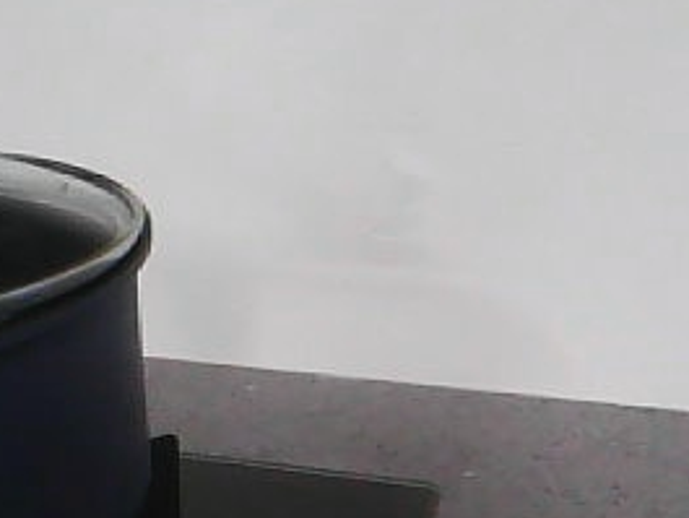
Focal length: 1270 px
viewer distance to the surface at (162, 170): 24 in
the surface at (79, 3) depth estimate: 23 in
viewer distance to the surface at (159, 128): 24 in
